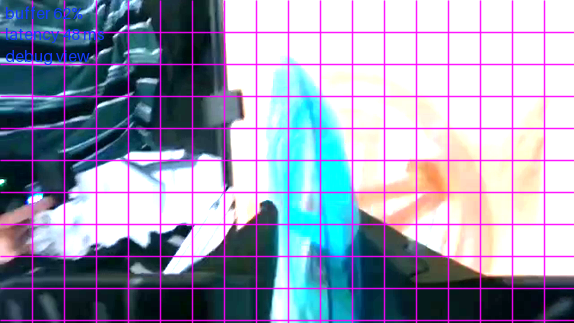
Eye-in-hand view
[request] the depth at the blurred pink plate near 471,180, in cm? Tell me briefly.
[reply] About 13.2 cm from the camera.
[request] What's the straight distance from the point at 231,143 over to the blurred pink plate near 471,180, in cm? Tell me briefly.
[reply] Best guess: 17.9 cm.
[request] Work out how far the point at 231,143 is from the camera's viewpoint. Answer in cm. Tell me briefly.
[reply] Looks like 25.0 cm.
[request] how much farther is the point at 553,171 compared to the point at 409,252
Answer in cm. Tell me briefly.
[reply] By about 4.4 cm.
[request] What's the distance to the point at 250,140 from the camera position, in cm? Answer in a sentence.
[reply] That's 23.4 cm.
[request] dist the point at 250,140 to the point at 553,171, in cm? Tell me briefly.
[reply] Somewhere around 18.1 cm.
